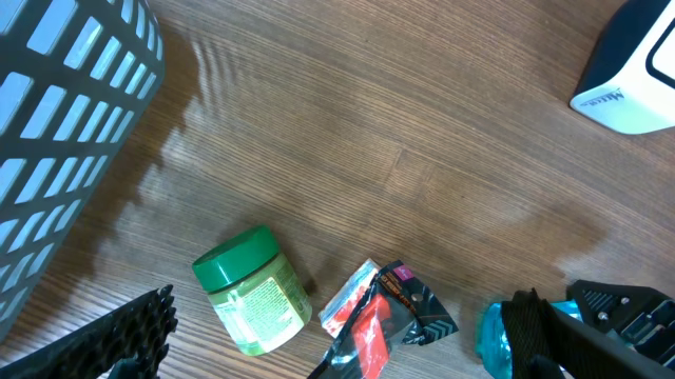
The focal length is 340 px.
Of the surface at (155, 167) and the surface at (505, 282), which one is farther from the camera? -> Probably the surface at (505, 282).
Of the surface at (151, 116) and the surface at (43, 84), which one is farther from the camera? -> Probably the surface at (151, 116).
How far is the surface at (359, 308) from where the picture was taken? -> About 28.7 cm.
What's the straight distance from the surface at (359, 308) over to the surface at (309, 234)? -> Around 7.9 cm, point to point.
